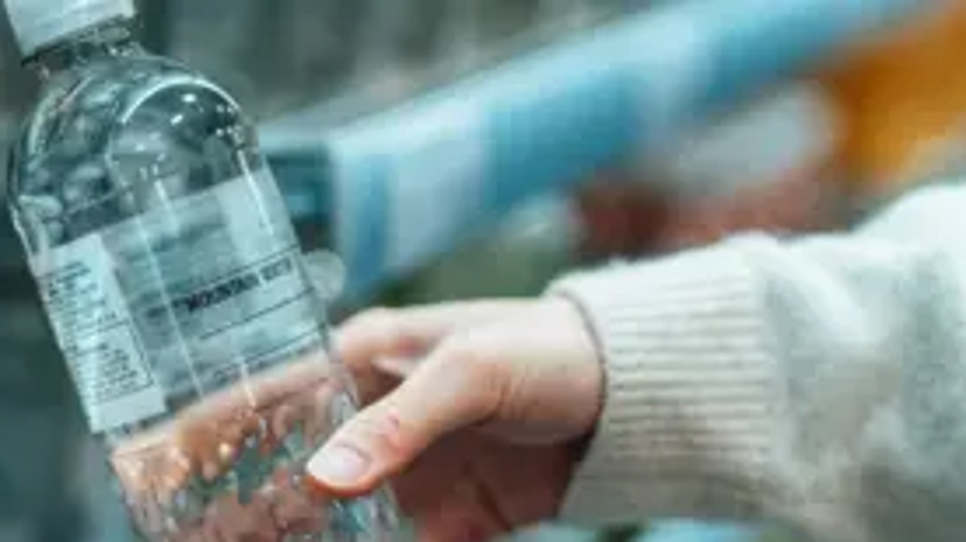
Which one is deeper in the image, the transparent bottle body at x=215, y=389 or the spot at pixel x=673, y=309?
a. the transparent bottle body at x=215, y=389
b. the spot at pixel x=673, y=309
b

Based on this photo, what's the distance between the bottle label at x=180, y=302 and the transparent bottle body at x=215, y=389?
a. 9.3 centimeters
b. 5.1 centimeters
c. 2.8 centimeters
c

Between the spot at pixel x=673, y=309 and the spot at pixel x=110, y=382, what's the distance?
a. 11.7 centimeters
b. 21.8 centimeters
b

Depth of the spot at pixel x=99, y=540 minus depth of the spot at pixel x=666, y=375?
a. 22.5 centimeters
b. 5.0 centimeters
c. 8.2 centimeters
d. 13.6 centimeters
a

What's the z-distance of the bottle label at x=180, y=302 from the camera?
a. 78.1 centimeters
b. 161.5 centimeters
a

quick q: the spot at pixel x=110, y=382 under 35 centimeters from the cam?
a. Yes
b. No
b

